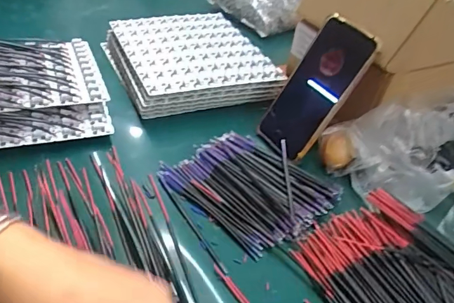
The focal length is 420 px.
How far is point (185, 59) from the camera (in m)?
0.632
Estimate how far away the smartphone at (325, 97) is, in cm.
50.6
